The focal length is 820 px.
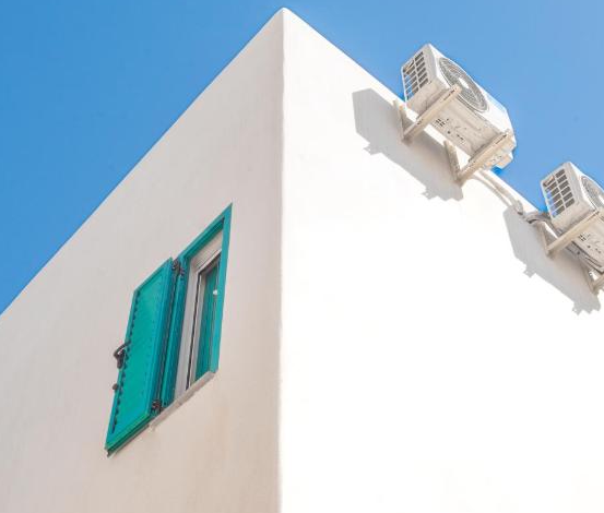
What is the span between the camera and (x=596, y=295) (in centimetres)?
583

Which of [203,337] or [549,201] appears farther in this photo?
[549,201]

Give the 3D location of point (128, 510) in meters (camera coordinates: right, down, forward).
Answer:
(-0.73, 1.06, 3.51)

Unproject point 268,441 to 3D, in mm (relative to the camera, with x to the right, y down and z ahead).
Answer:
(-118, 636, 2893)

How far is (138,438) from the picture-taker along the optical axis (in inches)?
150

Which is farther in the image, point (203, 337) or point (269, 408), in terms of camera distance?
point (203, 337)

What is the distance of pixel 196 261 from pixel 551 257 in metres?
2.56

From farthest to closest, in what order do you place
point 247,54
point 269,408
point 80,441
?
point 247,54 > point 80,441 > point 269,408

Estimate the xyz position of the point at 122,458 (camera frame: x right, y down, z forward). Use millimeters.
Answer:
(-822, 925, 3830)

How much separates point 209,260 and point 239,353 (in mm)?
1042

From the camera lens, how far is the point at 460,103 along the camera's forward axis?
519 centimetres

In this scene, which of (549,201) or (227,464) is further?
(549,201)

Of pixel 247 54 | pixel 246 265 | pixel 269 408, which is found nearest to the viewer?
pixel 269 408

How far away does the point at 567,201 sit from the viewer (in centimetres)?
583

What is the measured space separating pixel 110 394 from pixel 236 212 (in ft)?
4.01

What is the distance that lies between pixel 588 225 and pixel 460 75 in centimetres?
137

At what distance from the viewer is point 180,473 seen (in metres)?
3.31

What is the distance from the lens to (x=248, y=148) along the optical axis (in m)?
4.42

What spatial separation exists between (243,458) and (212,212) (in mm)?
1769

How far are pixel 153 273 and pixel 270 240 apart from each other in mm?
1249

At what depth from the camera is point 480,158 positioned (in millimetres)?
5195

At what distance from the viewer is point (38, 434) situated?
5.04 meters

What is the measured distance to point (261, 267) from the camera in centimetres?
359
